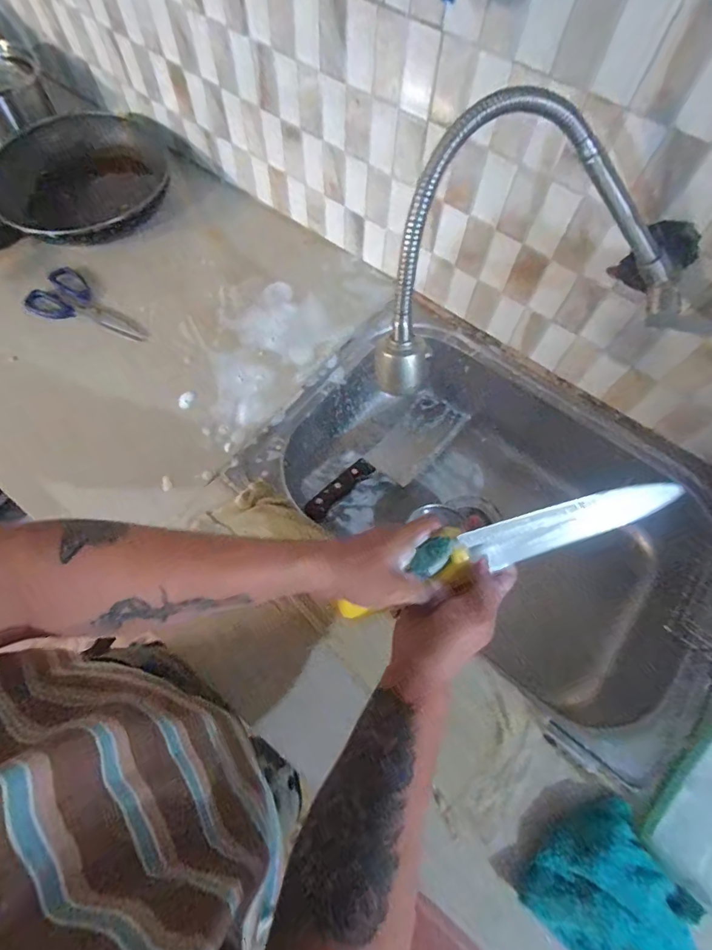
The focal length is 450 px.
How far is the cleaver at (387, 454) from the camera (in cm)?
69.4
